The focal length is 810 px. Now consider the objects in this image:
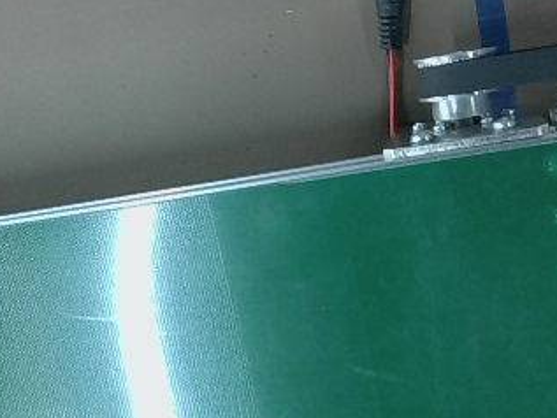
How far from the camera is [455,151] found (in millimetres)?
241

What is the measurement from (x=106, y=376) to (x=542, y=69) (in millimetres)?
177

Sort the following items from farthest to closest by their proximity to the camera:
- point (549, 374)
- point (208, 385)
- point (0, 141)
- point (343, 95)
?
point (0, 141)
point (343, 95)
point (208, 385)
point (549, 374)

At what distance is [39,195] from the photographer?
1.123ft

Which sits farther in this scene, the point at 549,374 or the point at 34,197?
the point at 34,197

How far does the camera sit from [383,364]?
0.263m

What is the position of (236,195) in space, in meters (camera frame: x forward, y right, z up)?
(0.261, -0.013, 0.004)

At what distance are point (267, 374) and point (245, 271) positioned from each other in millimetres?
36

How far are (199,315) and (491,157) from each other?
0.355 feet

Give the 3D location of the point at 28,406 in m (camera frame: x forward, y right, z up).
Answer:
(0.291, -0.087, -0.069)

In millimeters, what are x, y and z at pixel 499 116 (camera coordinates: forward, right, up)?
(267, 74, 31)

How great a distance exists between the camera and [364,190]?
252mm

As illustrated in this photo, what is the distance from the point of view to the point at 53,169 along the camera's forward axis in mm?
339

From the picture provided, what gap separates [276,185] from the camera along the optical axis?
0.257m

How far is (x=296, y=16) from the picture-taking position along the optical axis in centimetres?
30.8

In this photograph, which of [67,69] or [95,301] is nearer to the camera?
[95,301]

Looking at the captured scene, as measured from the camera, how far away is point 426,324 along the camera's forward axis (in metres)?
0.257

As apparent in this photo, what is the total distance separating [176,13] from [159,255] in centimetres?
10.2

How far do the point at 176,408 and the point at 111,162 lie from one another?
0.107 metres

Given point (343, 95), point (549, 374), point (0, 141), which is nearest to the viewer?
point (549, 374)

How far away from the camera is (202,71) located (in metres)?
0.319

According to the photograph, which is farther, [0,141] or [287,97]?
[0,141]

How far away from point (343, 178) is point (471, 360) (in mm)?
71
